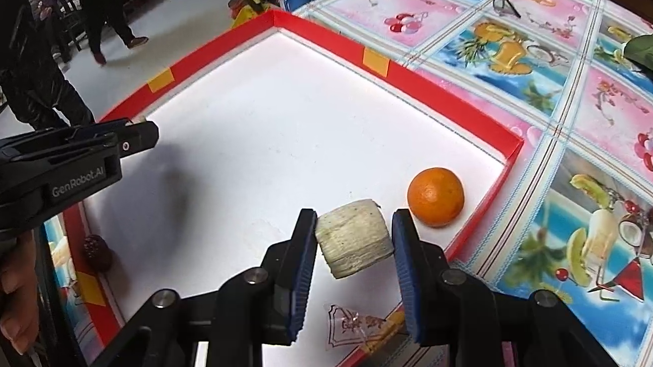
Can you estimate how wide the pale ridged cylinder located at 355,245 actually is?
2.5 centimeters
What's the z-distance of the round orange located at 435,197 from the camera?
14.6 centimeters
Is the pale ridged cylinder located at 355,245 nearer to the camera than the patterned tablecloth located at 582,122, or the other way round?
the pale ridged cylinder
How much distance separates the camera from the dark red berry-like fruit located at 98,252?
13.5 centimeters
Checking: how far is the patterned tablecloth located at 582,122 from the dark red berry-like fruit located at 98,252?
36.4 centimeters
